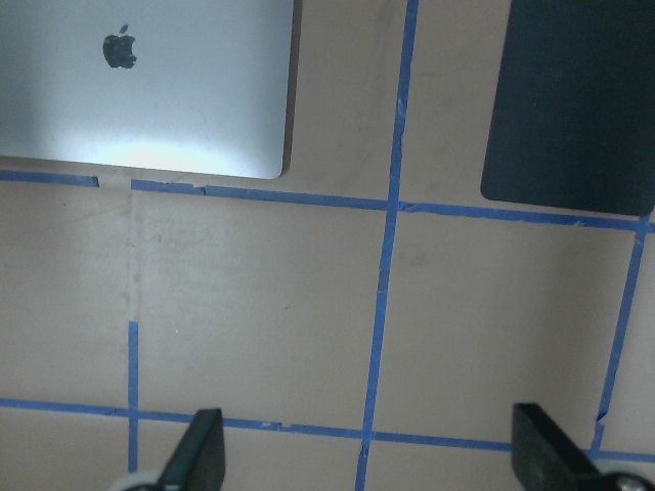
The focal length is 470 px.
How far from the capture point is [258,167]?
43.9 cm

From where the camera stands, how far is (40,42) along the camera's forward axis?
42.1 centimetres

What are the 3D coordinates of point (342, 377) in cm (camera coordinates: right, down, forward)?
(0.9, 13.9, 48.3)

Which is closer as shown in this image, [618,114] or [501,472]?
[618,114]

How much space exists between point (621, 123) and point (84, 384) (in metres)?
0.58

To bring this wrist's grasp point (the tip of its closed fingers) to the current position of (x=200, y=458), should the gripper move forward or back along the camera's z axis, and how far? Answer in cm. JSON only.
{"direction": "back", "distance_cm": 4.0}

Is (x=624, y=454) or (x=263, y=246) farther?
(x=624, y=454)

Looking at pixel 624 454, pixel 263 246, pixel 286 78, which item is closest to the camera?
pixel 286 78

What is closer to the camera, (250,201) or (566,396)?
(250,201)

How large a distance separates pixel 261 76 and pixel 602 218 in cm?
34.4

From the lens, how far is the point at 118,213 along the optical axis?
455mm

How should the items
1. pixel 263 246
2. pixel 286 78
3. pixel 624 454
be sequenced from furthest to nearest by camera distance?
pixel 624 454 → pixel 263 246 → pixel 286 78

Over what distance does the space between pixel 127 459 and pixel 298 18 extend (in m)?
0.48

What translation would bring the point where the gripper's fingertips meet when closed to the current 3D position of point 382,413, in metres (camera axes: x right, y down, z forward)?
(0.039, 0.118, 0.330)

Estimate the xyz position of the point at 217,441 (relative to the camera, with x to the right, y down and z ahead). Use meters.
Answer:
(-0.034, 0.058, 0.137)

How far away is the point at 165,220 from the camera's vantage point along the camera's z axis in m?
0.46

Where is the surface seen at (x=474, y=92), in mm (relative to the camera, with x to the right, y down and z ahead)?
(127, -135, 427)

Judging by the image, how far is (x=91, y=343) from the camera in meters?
0.48

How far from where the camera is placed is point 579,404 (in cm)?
48.3

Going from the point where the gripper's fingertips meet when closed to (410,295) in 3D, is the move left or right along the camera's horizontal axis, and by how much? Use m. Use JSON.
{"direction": "right", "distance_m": 0.065}

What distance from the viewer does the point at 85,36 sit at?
0.42 m

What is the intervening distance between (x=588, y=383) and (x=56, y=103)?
1.907ft

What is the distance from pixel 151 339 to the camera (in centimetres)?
47.9

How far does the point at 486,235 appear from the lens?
17.80 inches

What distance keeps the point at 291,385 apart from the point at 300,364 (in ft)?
0.08

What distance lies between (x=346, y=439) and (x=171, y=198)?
30.3 centimetres

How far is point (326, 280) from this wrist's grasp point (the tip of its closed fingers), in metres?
0.31
